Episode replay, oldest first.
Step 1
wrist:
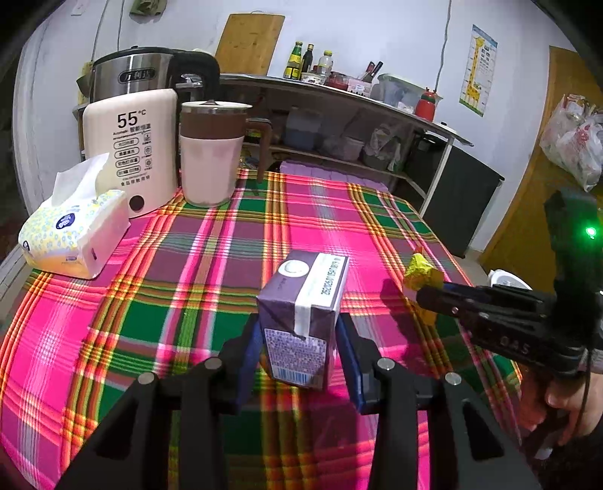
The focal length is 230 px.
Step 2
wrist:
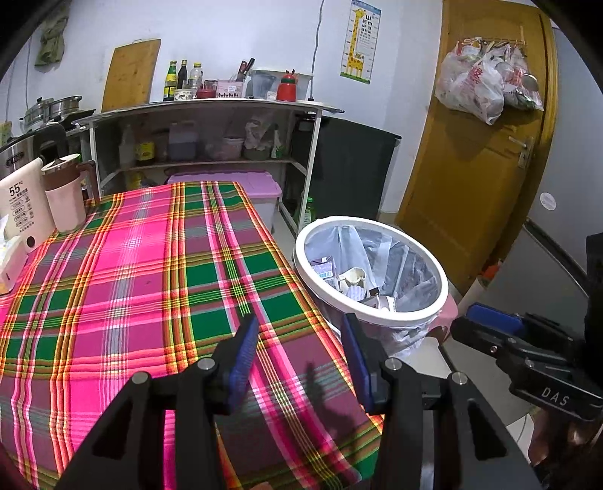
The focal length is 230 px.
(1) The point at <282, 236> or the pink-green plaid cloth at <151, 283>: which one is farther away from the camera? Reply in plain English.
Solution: My answer is the point at <282, 236>.
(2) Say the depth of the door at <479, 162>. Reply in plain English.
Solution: The camera is 89.1 centimetres from the door at <479, 162>.
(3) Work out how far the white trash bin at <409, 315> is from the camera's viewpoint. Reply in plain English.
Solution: It's about 23.8 centimetres away.
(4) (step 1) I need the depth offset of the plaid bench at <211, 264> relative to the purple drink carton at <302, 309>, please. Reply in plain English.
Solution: The plaid bench at <211, 264> sits 11.1 centimetres further back.
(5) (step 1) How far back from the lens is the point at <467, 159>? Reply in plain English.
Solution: About 99.2 centimetres from the camera.
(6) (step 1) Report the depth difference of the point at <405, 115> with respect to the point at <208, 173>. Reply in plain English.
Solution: That's about 44.8 centimetres.
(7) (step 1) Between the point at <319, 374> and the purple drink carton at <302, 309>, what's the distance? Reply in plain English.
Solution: I'd say 4.8 centimetres.
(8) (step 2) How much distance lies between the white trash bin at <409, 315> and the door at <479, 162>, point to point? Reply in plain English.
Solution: Best guess: 122.6 centimetres.
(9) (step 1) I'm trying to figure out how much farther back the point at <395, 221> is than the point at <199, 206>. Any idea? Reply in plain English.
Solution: Roughly 7.3 centimetres farther from the camera.
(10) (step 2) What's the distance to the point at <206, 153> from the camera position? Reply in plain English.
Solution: 106.6 centimetres.
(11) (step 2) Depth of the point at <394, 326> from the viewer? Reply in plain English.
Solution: I'd say 23.6 centimetres.
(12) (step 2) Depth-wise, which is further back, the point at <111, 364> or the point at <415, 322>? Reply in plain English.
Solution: The point at <415, 322>, it's more distant.
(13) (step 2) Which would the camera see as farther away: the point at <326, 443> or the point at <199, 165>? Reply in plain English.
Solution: The point at <199, 165> is the farther one.
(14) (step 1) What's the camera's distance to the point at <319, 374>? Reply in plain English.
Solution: Looks like 11.9 centimetres.
